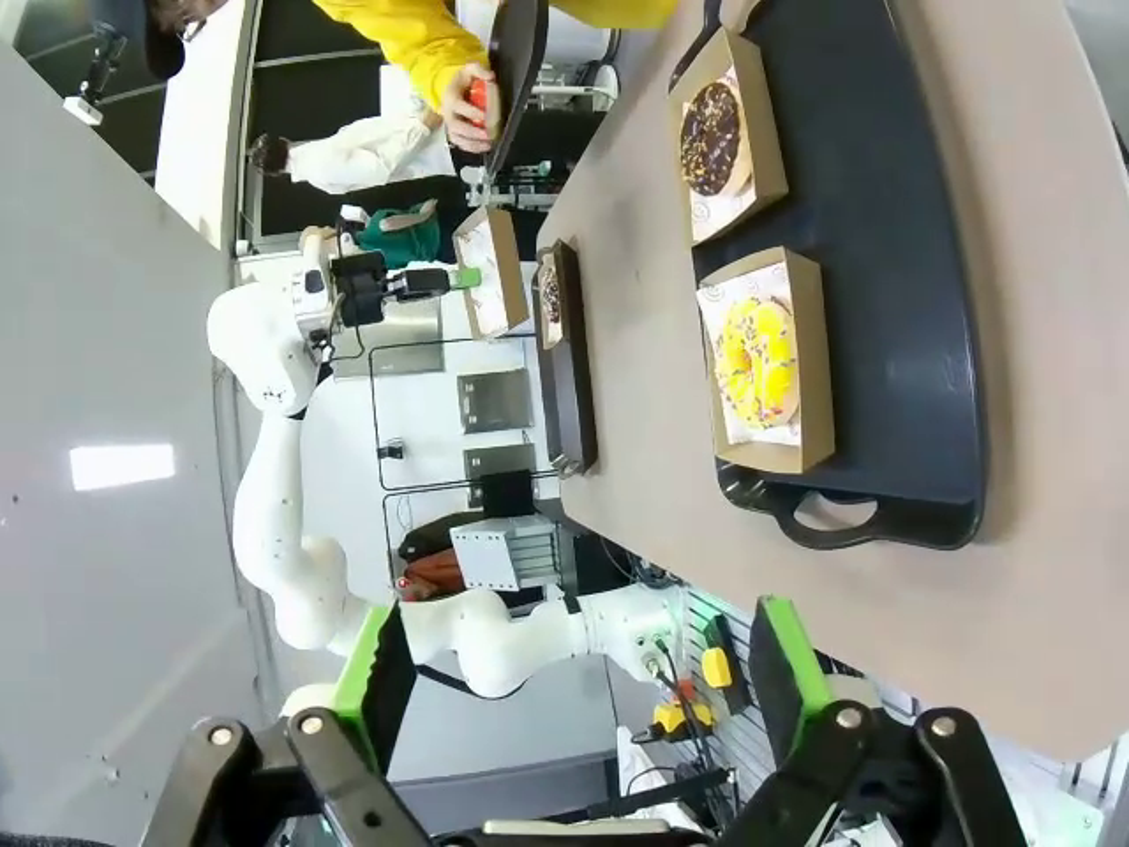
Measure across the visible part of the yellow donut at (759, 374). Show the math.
Real size ~ 9.0 cm
Opposite edges: (756, 300), (756, 427)
Size in pixels = 427 - 300 = 127 px
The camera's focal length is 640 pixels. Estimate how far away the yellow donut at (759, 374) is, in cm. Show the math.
Distance = focal length * real size / size in pixels = 640 * 9.0 / 127 = 45.4 cm
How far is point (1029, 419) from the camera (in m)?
0.244
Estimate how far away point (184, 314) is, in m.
3.146
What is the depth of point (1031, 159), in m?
0.215
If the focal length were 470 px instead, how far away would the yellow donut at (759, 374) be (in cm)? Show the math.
Distance = focal length * real size / size in pixels = 470 * 9.0 / 127 = 33.3 cm
